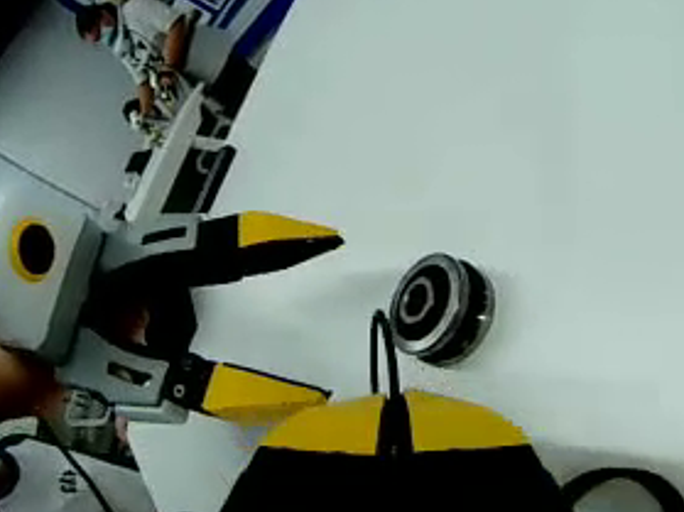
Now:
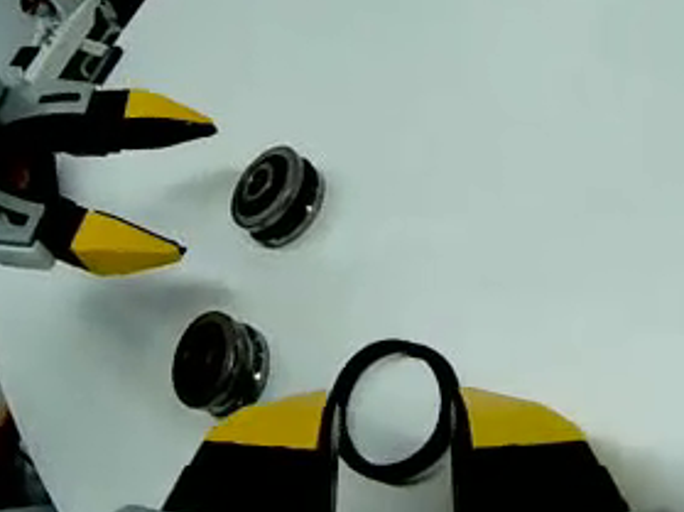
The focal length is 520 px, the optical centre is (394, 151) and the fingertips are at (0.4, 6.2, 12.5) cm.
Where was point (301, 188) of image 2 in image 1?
[470, 301]
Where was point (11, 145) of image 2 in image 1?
[121, 291]
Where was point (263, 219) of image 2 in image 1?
[431, 344]
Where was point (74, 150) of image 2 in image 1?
[195, 283]
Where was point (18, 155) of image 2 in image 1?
[132, 298]
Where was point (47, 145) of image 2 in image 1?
[162, 285]
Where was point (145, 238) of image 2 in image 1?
[285, 388]
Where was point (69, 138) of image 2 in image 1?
[185, 275]
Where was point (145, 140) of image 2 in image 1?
[269, 263]
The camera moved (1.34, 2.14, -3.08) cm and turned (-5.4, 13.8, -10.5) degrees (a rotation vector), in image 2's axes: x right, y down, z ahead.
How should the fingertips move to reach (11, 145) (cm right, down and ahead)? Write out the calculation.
Match in image 1: (121, 291)
Lens distortion: too large to triangulate
Depth by eye ≈ 21.9 cm
Right of the camera ≈ -20.1 cm
Down from the camera ≈ -0.3 cm
Offset = (right, down, depth) - fingertips = (-20.1, -0.3, 21.9) - (0.4, 6.2, 12.5) = (-20.5, -6.5, 9.4) cm
Between the fingers? no
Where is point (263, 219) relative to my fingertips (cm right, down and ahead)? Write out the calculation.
Match in image 1: (431, 344)
Lens distortion: too large to triangulate
Depth by eye ≈ 21.2 cm
Right of the camera ≈ -5.5 cm
Down from the camera ≈ 2.9 cm
Offset = (right, down, depth) - fingertips = (-5.5, 2.9, 21.2) - (0.4, 6.2, 12.5) = (-5.9, -3.3, 8.7) cm
Between the fingers? no
